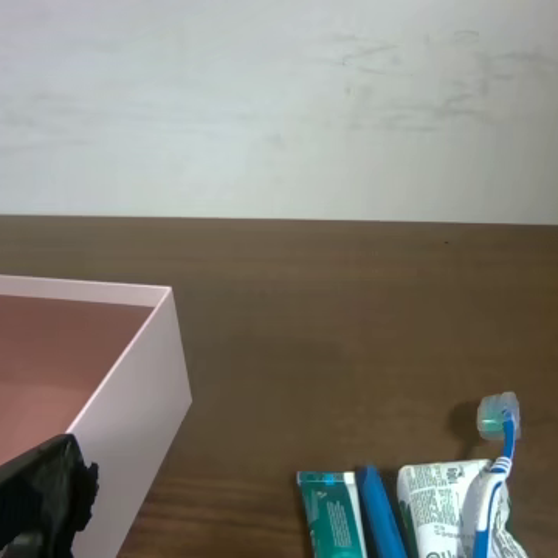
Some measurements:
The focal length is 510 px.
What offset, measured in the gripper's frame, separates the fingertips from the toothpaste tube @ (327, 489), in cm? right by 0 cm, down by 15 cm, forward by 13 cm
